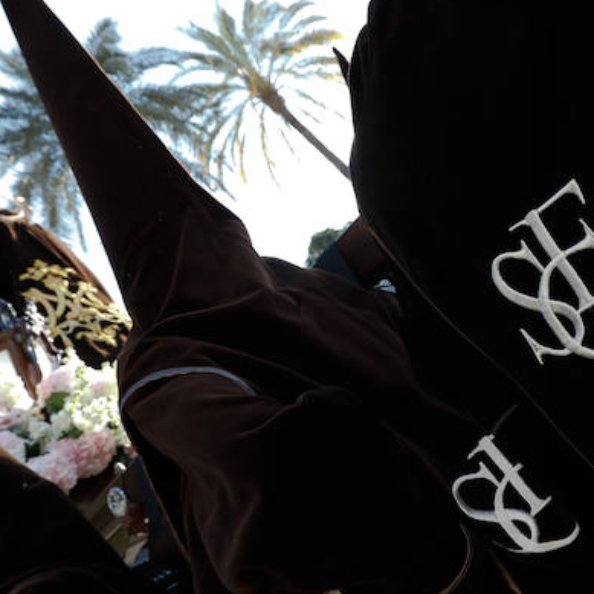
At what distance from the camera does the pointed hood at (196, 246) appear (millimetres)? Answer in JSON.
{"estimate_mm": 1286}
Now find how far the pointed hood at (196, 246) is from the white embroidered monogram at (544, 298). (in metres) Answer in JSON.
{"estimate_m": 0.732}
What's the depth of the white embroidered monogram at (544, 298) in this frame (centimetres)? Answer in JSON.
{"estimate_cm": 69.4}
